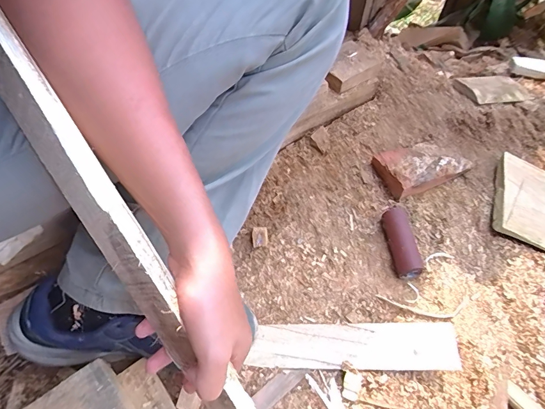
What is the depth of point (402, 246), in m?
0.554
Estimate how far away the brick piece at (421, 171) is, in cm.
65.9
